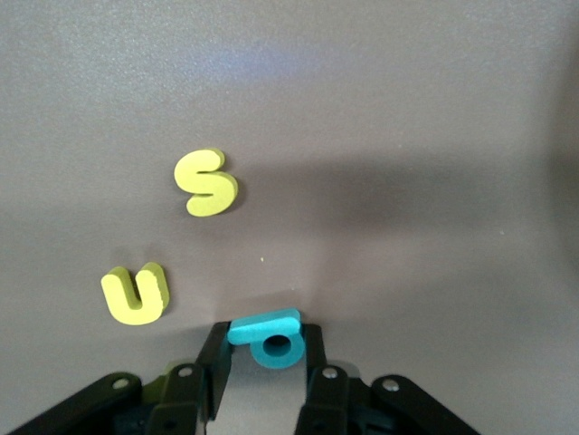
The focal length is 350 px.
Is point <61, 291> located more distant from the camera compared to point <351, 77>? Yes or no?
Yes.

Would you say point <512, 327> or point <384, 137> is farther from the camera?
point <512, 327>

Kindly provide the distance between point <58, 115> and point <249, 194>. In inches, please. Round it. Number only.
3

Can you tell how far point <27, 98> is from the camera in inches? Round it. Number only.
5

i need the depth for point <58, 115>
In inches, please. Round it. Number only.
5

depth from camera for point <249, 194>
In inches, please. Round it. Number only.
5

